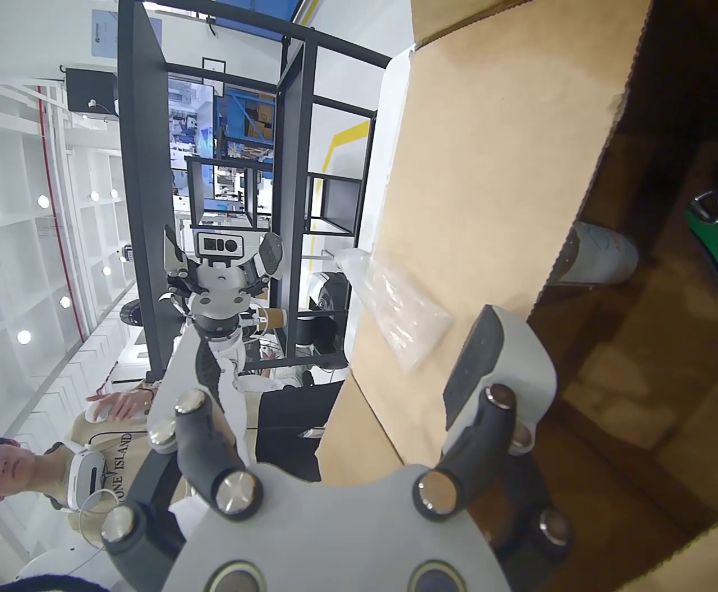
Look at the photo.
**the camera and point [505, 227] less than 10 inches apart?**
yes

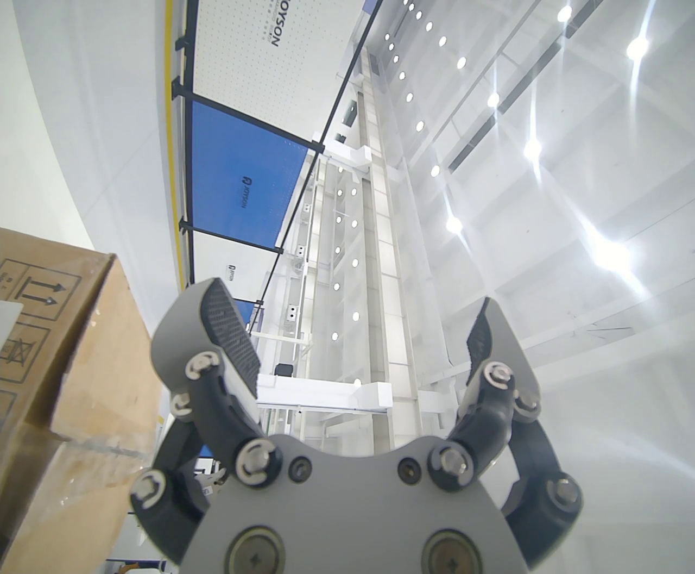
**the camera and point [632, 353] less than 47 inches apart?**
no

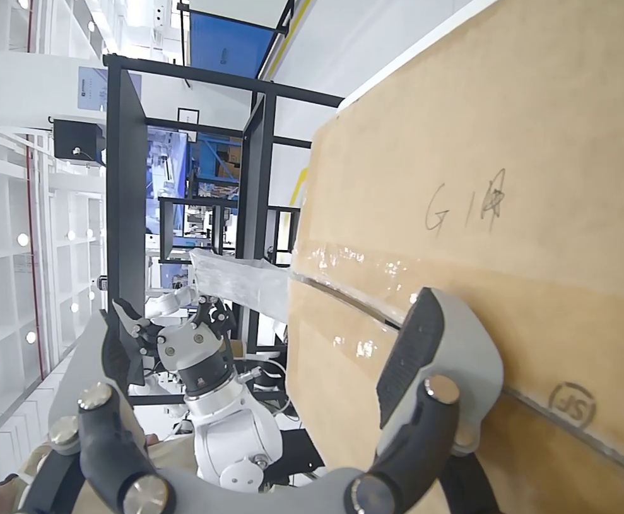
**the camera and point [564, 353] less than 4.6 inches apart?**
yes

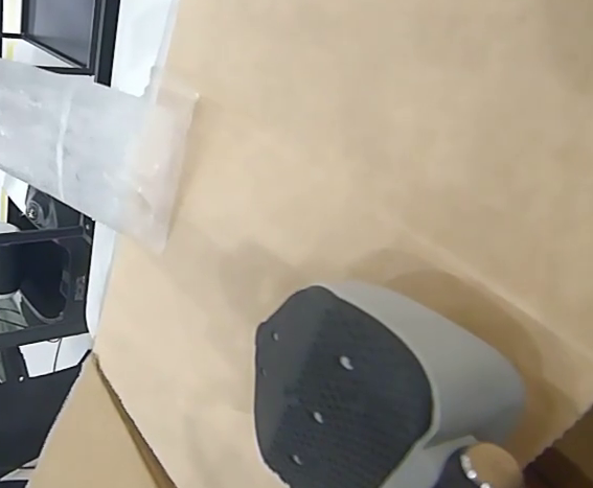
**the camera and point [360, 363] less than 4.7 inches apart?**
yes

